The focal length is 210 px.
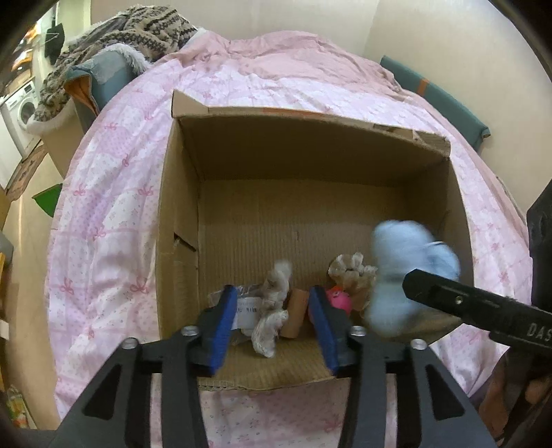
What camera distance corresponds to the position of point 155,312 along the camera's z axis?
7.05 inches

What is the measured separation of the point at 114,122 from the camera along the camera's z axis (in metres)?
0.25

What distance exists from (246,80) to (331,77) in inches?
19.27

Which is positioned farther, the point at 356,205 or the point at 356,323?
the point at 356,205

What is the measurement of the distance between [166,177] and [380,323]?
7.19 inches

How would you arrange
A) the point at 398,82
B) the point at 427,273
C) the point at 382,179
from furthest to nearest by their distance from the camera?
the point at 398,82 → the point at 382,179 → the point at 427,273

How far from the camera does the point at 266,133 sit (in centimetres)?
15.7

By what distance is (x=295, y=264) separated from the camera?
0.22 m

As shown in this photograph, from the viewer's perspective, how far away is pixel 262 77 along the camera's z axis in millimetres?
666

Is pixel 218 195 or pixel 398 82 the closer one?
pixel 218 195

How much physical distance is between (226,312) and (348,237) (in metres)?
0.18

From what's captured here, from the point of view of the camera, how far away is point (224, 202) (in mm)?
226

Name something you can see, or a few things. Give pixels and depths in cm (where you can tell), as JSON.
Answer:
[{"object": "orange-brown block", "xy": [297, 310], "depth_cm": 20.4}, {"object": "beige lace-trimmed scrunchie", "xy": [273, 303]}, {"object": "crumpled plastic packet", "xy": [247, 307], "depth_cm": 19.5}, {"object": "pink rubbery toy", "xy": [340, 300], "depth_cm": 18.2}, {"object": "pink bedspread", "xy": [114, 206], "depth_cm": 22.6}, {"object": "cardboard box", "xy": [179, 220], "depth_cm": 14.9}]

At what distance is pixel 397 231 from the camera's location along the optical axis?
0.474 ft

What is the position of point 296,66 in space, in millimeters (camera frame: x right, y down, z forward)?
(111, -828, 804)

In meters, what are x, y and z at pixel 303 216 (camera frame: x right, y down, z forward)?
(0.033, -0.020, 0.236)

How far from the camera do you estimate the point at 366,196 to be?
255 millimetres

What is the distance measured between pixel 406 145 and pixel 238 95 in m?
0.48
